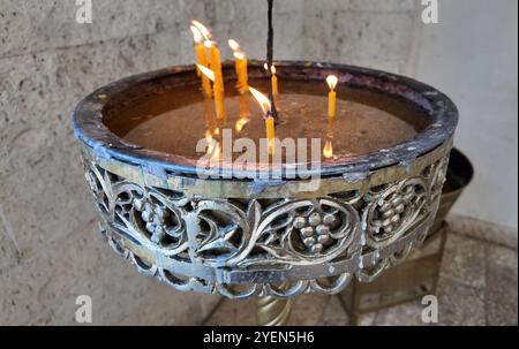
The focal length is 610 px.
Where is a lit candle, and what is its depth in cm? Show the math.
Location: (217, 78)
Endpoints: (212, 42), (222, 119)
Size in the image = sqrt((222 - 212)^2 + (119 - 42)^2) = 78 px
Physical size ≈ 10.1 cm
Depth = focal length * physical size / size in the image = 610 * 10.1 / 78 = 79.0 cm
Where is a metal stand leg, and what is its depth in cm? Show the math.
Location: (273, 311)
Endpoints: (256, 315), (291, 308)
Size in the image = sqrt((291 - 256)^2 + (315 - 308)^2) = 36 px
Physical size ≈ 5.0 cm
Depth = focal length * physical size / size in the image = 610 * 5.0 / 36 = 84.7 cm
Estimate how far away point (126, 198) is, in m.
0.625
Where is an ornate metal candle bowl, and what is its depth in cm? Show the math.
Location: (266, 211)
Endpoints: (97, 200), (439, 194)
Size in the image = sqrt((439 - 97)^2 + (200 - 194)^2) = 342 px
Physical size ≈ 34.3 cm
Depth = focal length * physical size / size in the image = 610 * 34.3 / 342 = 61.2 cm
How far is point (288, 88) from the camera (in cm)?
89.6
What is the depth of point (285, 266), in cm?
61.4
